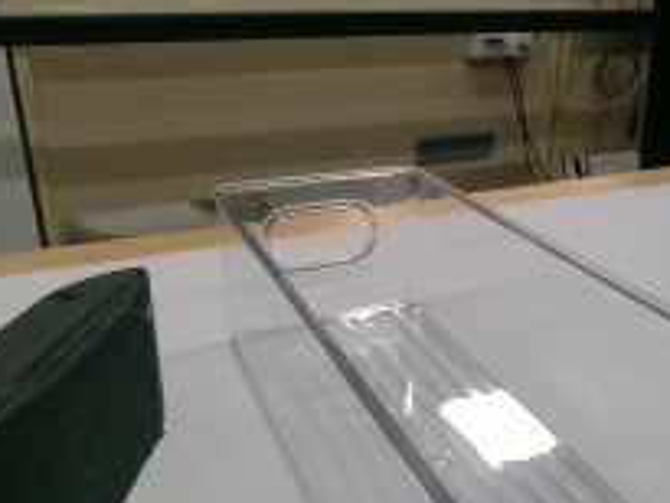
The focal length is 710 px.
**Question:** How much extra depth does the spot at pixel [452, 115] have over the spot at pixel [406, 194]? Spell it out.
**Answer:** one hundred thirty centimetres

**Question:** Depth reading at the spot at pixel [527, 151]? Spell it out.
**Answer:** one hundred seventy-four centimetres

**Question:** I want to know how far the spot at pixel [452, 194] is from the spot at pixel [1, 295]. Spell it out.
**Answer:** twenty-five centimetres

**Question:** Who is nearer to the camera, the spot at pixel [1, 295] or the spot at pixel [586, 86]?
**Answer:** the spot at pixel [1, 295]

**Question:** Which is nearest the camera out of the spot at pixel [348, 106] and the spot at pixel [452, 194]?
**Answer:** the spot at pixel [452, 194]

